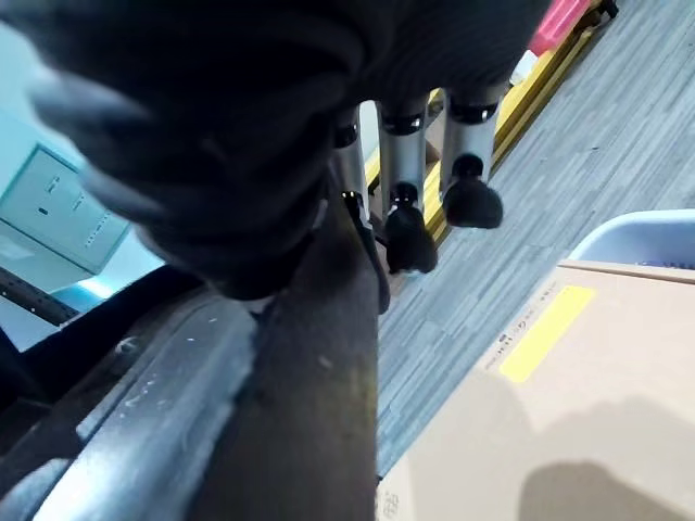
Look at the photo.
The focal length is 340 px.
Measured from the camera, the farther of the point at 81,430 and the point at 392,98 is the point at 81,430.
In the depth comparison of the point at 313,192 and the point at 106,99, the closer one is the point at 106,99.
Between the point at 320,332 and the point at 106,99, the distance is 52 mm.
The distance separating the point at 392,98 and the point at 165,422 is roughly 95 mm.
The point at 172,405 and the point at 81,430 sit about 60 mm from each other.
